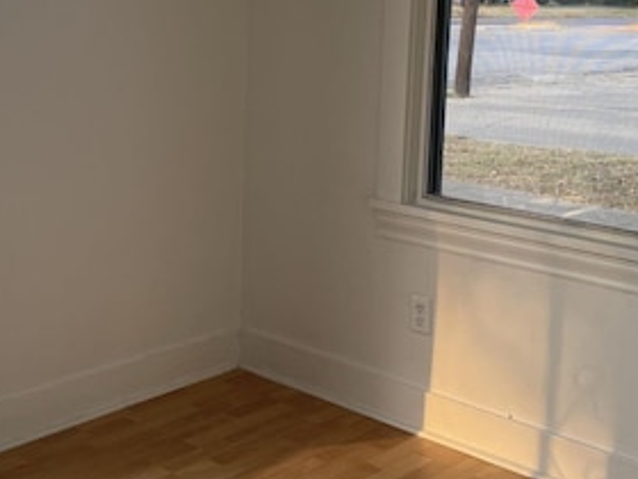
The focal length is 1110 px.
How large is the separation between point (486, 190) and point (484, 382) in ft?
1.84

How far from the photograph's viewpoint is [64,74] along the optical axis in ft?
10.4

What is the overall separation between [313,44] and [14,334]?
1.30 metres

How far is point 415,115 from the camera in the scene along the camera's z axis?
3.36 meters

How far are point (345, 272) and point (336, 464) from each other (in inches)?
25.2

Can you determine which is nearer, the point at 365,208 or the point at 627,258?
the point at 627,258

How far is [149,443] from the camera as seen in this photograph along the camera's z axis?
3309 millimetres

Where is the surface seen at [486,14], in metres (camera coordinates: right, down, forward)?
(0.48, -0.65, 3.20)

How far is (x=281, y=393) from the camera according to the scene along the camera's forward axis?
3751 mm

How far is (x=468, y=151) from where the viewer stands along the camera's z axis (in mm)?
3340

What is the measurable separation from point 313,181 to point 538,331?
88 cm

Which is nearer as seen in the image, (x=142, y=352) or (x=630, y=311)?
(x=630, y=311)

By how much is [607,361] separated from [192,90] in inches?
59.5

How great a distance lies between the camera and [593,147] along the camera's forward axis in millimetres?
3084

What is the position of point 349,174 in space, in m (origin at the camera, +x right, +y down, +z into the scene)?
(0.10, -0.21, 3.53)

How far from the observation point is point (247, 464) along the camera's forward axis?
3.23 m

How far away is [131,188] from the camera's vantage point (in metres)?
3.46

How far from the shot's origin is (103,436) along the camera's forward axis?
333 cm

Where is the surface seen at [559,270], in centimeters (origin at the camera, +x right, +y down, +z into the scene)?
(65, 8, 313)

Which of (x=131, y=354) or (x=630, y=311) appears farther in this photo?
(x=131, y=354)

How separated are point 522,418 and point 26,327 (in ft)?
4.78
